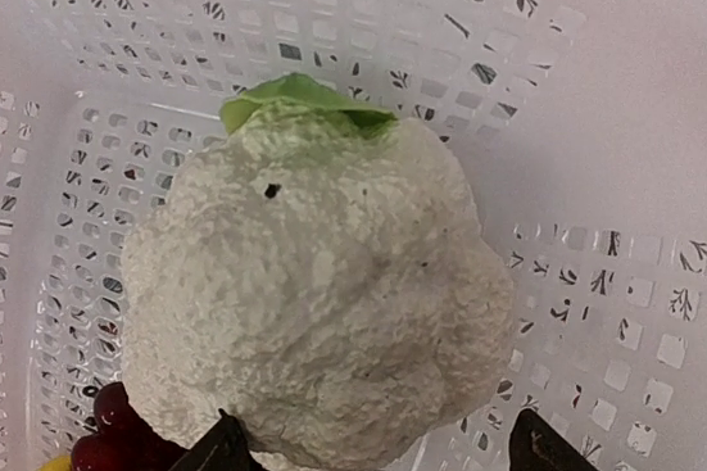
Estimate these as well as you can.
Work out how much the end effector should move sideways and vertically to point at the white cauliflower. (in mm) Reply in plain English.

You point straight at the white cauliflower after moving 13 mm to the left and 31 mm up.

What is the distance between the camera and the white cauliflower? (in mm) Reply in plain English.

The range from the camera to the white cauliflower is 94 mm.

